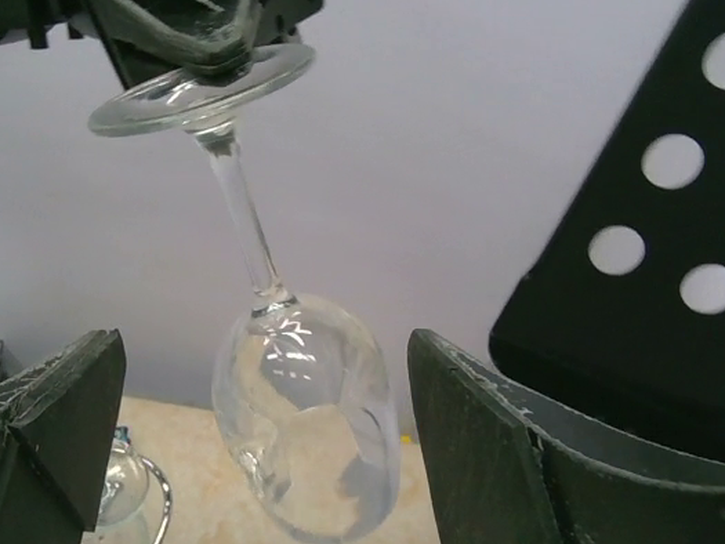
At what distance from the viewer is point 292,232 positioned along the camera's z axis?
0.78 meters

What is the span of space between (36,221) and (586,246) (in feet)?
2.14

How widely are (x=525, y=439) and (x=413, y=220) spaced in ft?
2.41

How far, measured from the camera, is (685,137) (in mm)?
264

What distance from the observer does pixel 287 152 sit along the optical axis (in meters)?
0.73

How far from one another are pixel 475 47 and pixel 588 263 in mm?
506

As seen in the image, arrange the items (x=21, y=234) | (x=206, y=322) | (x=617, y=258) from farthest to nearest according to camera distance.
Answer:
(x=206, y=322) > (x=21, y=234) > (x=617, y=258)

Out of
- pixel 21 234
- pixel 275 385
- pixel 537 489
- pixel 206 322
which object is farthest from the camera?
pixel 206 322

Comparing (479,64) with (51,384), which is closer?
(51,384)

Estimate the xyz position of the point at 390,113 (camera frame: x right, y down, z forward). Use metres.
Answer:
(0.031, -0.192, 0.735)

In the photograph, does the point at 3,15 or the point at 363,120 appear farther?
the point at 363,120

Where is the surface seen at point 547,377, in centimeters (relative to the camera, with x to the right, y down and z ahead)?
(8.5, 4.9, 29.3)

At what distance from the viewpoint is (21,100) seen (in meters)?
0.62

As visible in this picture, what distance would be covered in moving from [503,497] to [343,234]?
0.72 metres

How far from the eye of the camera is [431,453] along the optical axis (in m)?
0.13

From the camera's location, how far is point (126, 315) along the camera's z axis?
786 mm

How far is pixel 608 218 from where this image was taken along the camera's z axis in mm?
278

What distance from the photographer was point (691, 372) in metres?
0.29

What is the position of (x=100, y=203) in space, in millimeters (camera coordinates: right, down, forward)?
(-325, -85, 701)

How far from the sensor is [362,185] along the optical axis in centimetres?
77.3

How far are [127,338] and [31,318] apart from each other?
5.20 inches

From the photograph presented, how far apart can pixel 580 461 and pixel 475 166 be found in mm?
745

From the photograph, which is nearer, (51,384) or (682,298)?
(51,384)
